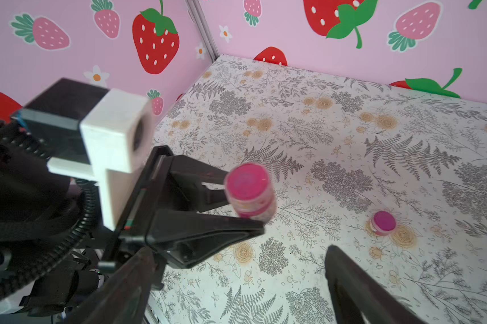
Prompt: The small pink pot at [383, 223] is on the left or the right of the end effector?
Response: Right for the small pink pot at [383, 223].

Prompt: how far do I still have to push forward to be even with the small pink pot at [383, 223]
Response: The small pink pot at [383, 223]: 17.8 cm.

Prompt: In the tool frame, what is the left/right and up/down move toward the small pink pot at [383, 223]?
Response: It's 24.5 cm to the right and 16.0 cm down in the gripper's frame.

